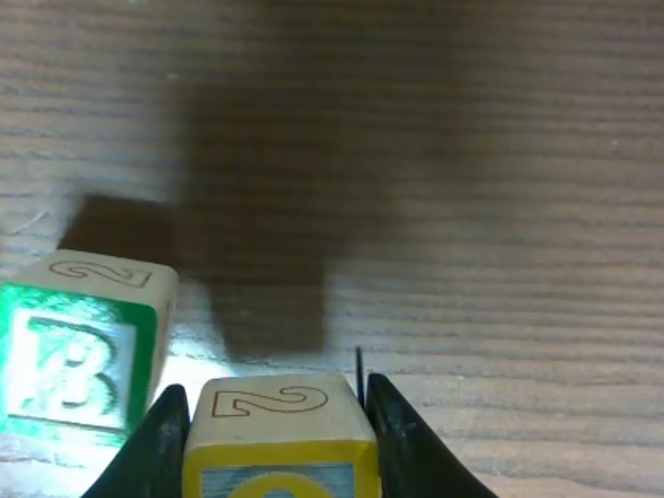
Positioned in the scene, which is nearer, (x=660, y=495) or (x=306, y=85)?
(x=306, y=85)

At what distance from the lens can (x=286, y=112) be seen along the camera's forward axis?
118 millimetres

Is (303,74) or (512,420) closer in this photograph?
(303,74)

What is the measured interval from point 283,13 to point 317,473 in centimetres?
9.4

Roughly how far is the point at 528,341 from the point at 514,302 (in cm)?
1.2

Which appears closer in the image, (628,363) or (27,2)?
(27,2)

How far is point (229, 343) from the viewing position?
127mm

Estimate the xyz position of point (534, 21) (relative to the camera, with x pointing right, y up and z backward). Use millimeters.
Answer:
(46, 53, -124)

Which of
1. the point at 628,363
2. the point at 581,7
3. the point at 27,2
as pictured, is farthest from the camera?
the point at 628,363

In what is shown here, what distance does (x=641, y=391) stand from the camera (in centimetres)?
14.9

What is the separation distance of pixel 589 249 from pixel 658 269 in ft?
0.066

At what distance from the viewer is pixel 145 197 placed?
0.116 meters

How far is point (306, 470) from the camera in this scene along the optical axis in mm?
75

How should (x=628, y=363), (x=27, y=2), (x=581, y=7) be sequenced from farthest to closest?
1. (x=628, y=363)
2. (x=581, y=7)
3. (x=27, y=2)

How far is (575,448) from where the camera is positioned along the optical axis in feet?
0.491

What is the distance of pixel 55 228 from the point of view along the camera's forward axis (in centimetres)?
11.4

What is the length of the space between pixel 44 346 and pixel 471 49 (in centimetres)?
11.2

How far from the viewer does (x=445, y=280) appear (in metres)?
0.133

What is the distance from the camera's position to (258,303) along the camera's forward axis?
0.413 feet

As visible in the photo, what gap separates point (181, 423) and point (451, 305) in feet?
0.252

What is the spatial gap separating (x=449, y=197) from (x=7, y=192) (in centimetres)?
10.6

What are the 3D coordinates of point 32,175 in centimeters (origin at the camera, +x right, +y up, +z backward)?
(-7.0, 1.7, -11.0)

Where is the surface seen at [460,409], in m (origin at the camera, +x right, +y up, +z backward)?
(0.034, -0.043, -0.141)
